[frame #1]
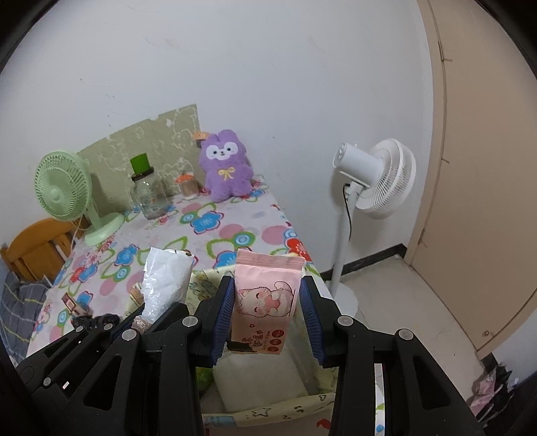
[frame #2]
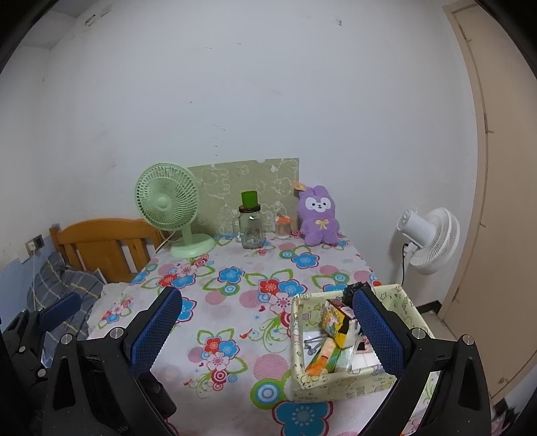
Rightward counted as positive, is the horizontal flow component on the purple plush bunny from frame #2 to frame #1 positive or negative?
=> negative
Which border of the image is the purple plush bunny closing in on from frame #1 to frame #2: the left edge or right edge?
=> right edge
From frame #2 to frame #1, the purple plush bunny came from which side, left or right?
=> right
